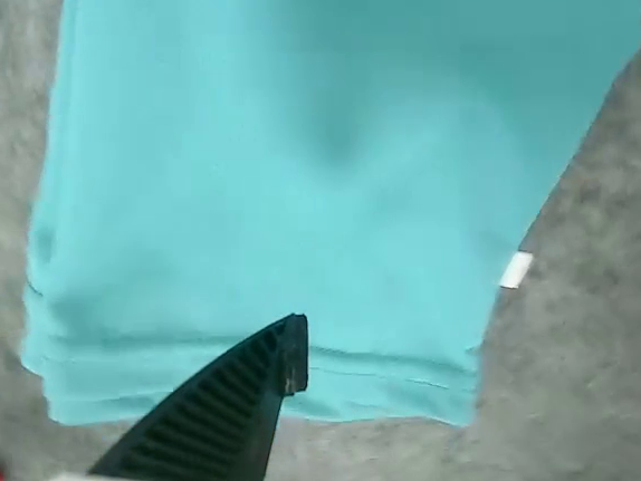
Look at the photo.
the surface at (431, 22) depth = 5.9 in
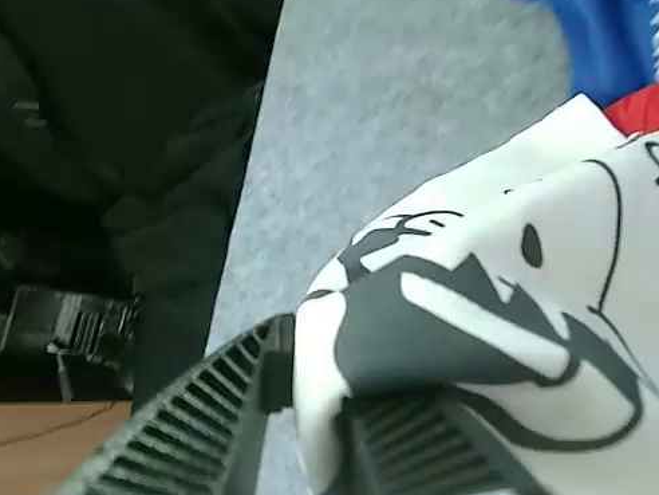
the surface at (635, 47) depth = 12.5 in
